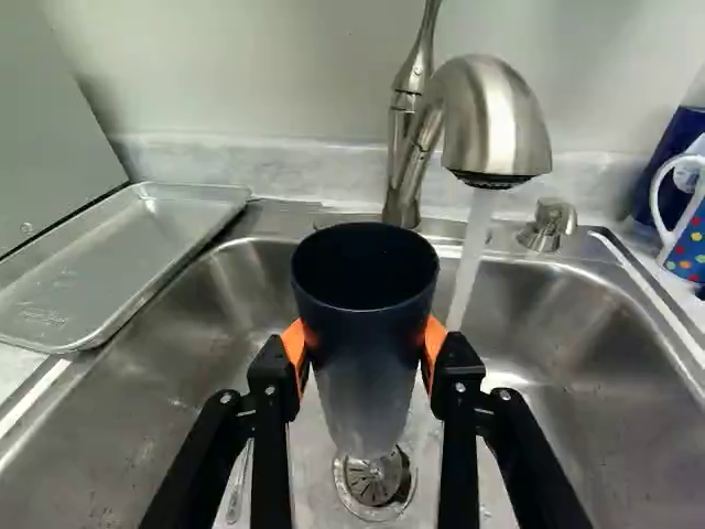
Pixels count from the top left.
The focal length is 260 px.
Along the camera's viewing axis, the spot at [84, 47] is 38.0cm out.
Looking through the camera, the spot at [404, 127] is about 29.0cm away.
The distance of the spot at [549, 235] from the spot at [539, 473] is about 34.7cm.
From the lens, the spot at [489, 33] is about 31.8cm away.
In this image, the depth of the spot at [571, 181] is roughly 38.8cm.
